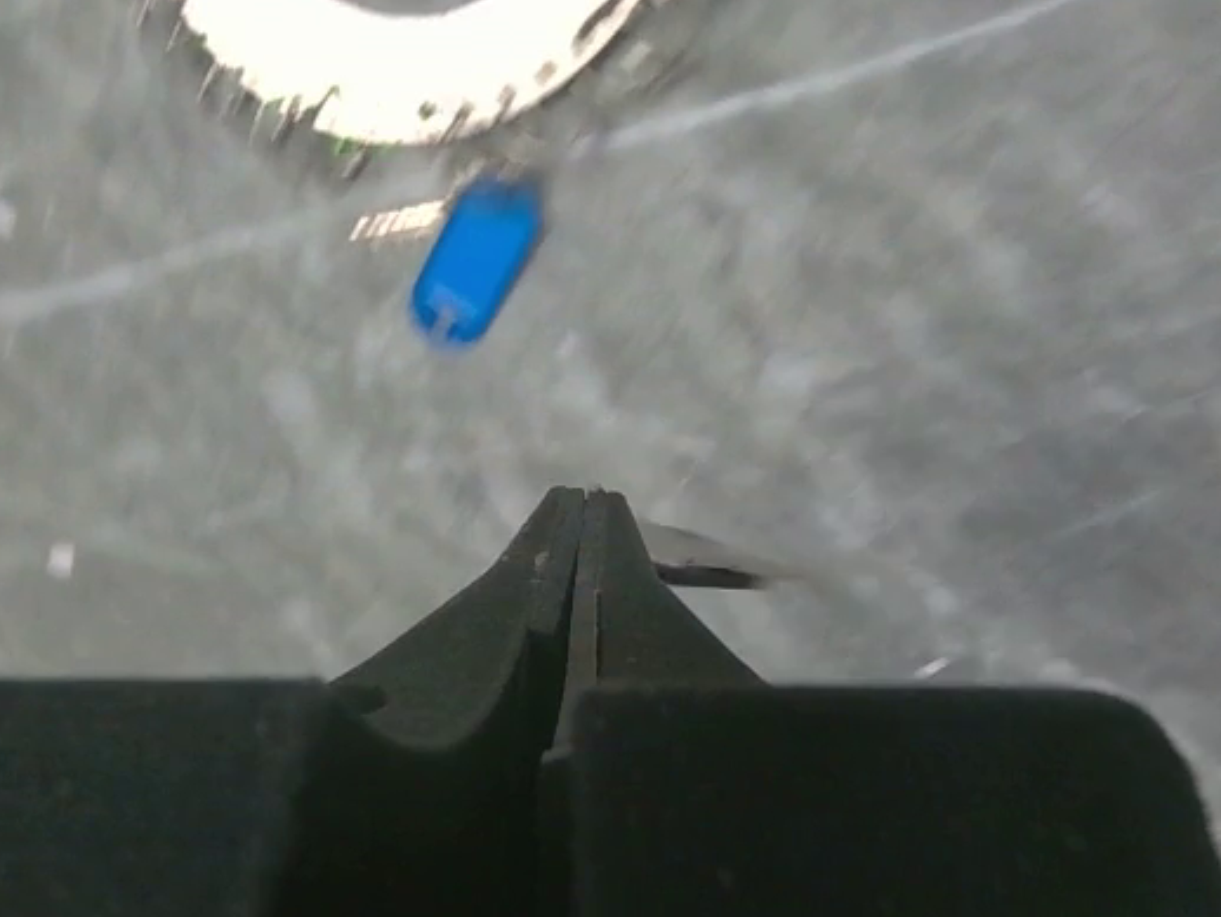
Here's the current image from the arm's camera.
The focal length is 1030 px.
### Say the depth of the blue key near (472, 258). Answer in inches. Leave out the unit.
10.4

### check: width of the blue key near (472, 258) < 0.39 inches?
no

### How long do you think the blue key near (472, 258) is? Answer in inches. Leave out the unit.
1.9

